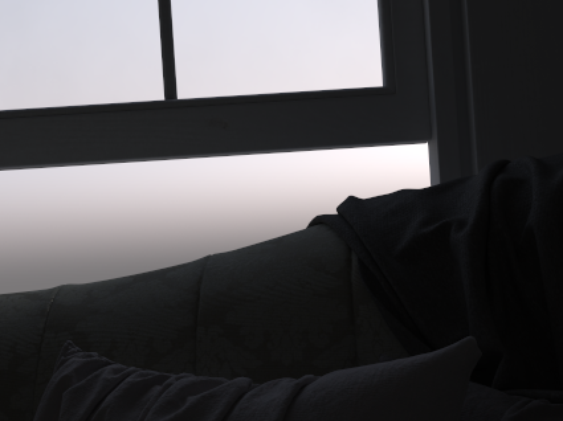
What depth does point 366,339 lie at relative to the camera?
57.7 inches

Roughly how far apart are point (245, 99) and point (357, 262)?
681 mm

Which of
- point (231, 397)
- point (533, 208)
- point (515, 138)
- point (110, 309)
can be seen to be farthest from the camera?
point (515, 138)

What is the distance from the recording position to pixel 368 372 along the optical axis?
1.17 meters

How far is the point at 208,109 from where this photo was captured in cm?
213

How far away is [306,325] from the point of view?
4.88ft

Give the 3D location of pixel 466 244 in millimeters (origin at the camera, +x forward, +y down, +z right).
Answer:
(1434, 42, 226)

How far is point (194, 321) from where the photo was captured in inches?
60.1

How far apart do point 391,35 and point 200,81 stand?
0.36 metres

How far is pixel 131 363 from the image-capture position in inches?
58.9

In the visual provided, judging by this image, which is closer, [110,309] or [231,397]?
[231,397]

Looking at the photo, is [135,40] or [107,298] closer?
[107,298]

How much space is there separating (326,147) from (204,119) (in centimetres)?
23

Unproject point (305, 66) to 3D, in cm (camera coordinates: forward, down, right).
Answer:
(217, -26, 4)

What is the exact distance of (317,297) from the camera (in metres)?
1.51

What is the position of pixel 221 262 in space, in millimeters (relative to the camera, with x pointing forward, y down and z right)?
(1621, 73, -82)

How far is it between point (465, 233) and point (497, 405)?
0.88 ft

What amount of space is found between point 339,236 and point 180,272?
0.23 meters

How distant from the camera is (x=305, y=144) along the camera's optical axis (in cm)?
213

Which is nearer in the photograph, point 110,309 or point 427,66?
point 110,309

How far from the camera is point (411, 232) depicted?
1519mm

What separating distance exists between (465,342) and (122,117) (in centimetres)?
110

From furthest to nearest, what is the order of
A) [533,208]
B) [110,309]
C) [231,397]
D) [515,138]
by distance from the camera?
[515,138] > [110,309] > [533,208] > [231,397]
